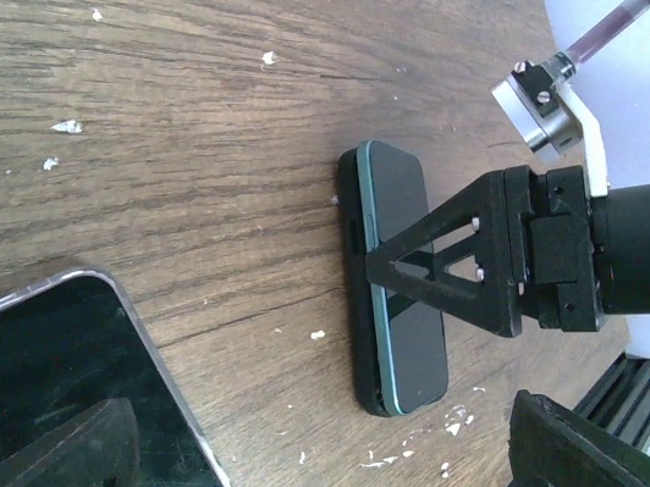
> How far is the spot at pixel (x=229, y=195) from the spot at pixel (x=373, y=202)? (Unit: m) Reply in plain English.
0.077m or so.
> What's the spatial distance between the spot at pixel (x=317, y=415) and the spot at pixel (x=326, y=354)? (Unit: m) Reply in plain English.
Roughly 0.031m.
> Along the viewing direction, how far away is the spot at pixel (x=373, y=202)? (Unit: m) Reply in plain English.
Somewhere near 0.258m.
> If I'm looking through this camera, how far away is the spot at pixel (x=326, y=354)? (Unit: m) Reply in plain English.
Its depth is about 0.250m.
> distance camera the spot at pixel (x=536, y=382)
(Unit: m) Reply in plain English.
Looks like 0.397m.
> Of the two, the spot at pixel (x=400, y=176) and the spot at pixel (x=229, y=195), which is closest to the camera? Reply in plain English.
The spot at pixel (x=229, y=195) is closer.
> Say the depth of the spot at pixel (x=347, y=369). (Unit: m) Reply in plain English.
Roughly 0.258m from the viewpoint.
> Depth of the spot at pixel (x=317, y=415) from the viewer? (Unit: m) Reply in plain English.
Around 0.238m.
